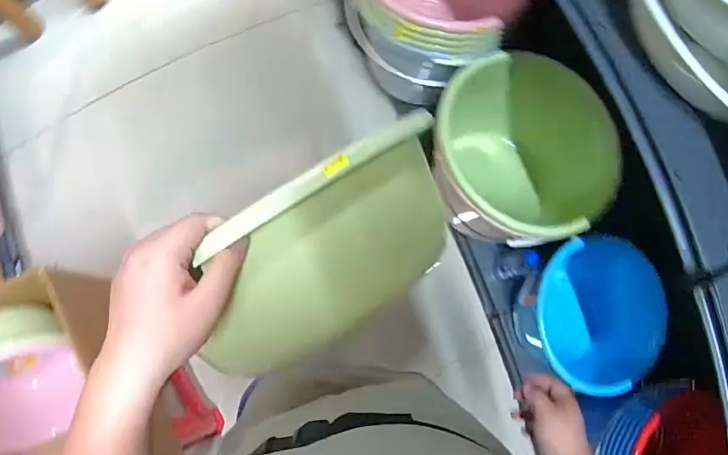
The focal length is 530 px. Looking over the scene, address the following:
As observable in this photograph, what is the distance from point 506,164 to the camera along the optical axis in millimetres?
1322

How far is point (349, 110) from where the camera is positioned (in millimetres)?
1530

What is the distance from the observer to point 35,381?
2.758 ft

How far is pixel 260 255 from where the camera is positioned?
1.259ft

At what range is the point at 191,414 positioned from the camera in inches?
51.53

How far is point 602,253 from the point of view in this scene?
1.210 metres

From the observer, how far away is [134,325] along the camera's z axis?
0.313 m

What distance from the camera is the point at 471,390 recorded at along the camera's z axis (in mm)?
1391

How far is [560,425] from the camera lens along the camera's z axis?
0.544 metres

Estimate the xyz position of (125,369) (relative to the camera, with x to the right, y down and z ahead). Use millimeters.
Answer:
(-153, 88, 304)
